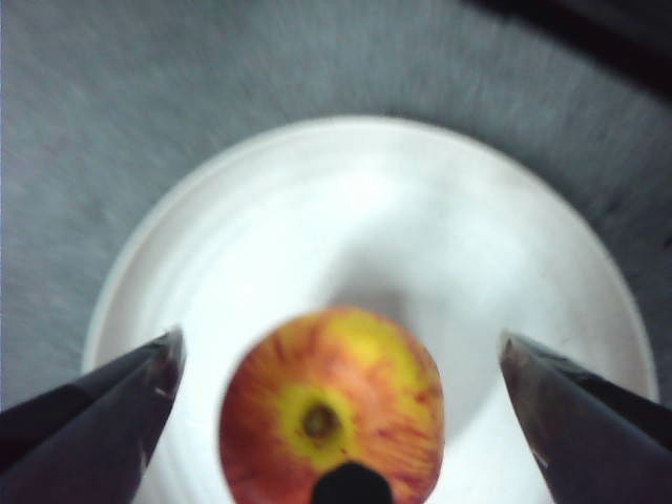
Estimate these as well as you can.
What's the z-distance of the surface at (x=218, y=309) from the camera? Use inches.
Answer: 8.0 inches
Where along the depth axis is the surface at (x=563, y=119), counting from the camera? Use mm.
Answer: 195 millimetres
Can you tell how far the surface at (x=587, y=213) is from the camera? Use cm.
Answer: 19.1 centimetres
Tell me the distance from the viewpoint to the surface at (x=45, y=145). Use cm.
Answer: 22.0 centimetres
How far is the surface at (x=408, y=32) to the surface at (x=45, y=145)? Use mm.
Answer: 173 millimetres
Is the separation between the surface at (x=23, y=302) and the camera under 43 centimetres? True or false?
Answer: True
